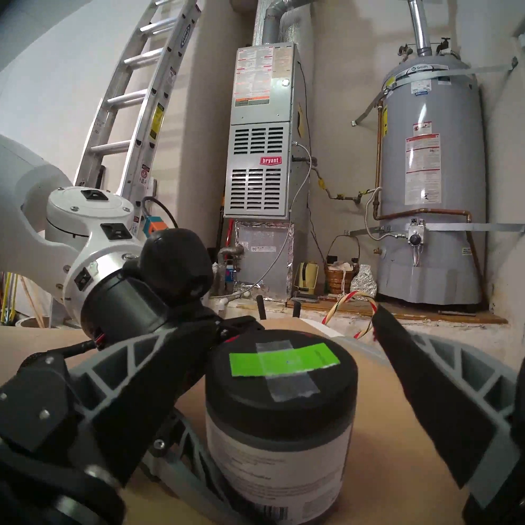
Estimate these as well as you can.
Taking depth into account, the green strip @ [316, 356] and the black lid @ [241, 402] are 0.045 m apart.
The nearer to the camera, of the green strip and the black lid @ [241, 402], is the black lid.
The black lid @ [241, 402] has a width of 0.062 m.
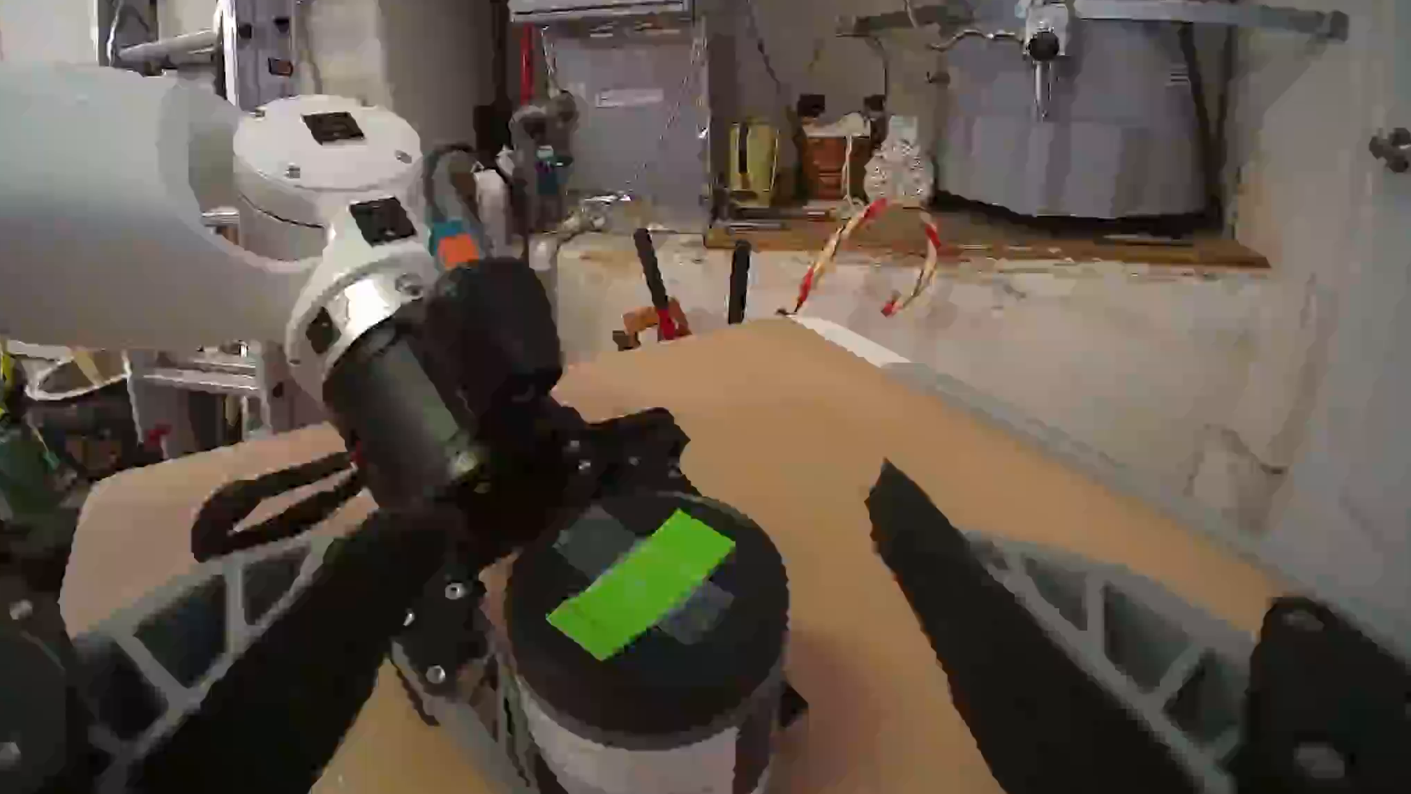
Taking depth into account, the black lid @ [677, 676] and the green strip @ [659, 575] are 0.028 m apart.
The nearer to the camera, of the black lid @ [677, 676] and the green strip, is the black lid.
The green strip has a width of 0.019 m.
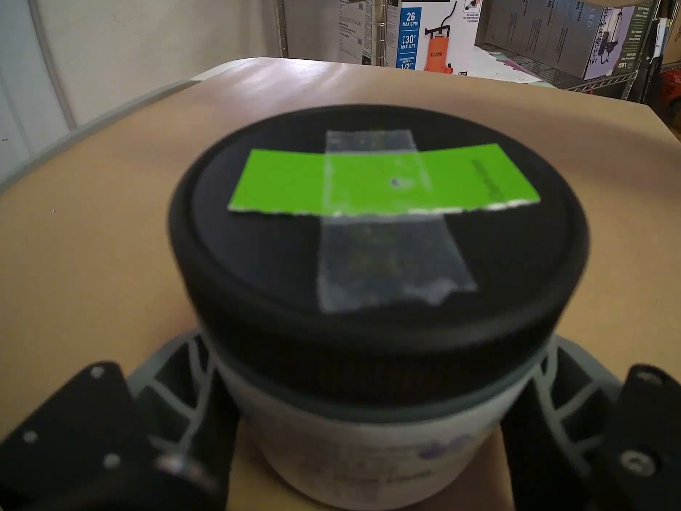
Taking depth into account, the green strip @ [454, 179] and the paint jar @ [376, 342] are 0.037 m apart.
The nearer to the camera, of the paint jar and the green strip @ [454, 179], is the paint jar.
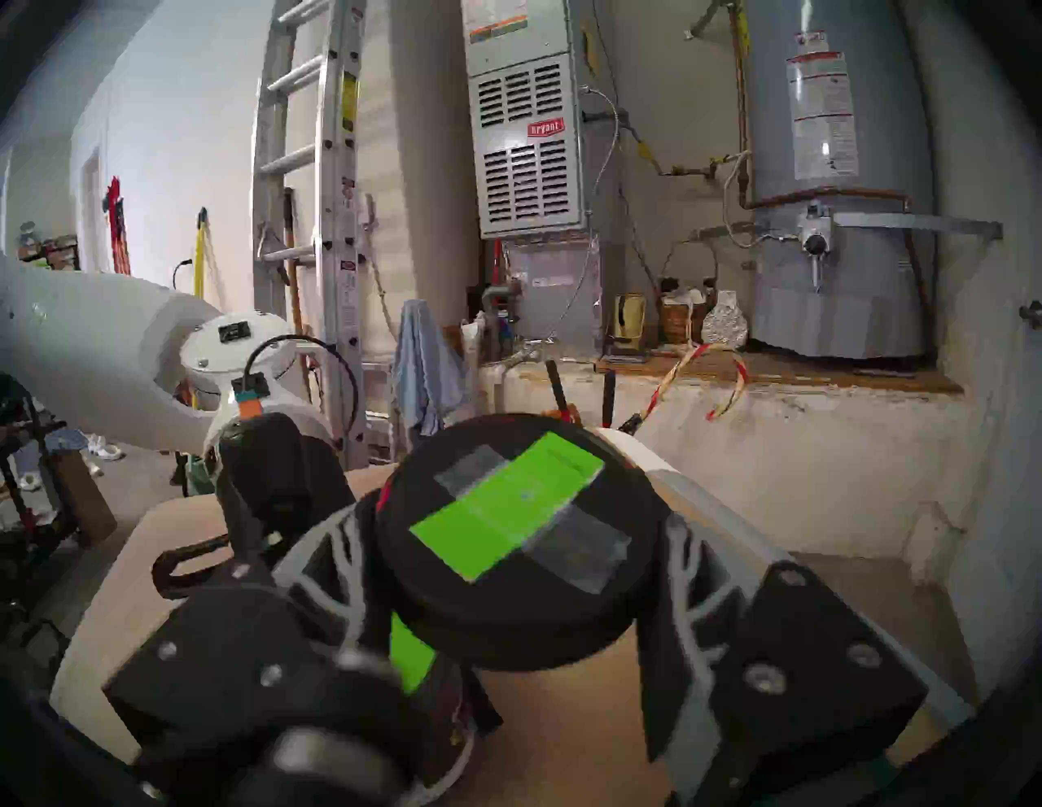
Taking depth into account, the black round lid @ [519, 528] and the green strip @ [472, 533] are 0.011 m apart.
